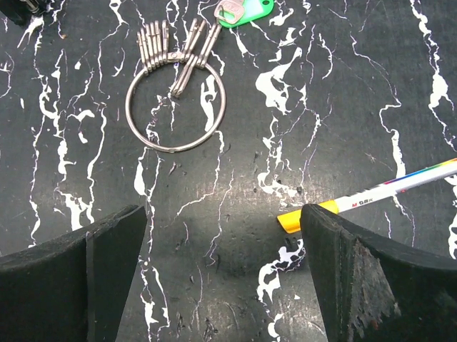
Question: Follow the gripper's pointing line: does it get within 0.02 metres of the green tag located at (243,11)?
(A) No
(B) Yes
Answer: A

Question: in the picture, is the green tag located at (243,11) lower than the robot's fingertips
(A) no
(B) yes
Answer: A

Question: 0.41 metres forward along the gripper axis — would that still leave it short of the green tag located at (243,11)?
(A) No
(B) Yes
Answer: A

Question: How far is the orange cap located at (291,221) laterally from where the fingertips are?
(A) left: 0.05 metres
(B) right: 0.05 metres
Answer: B

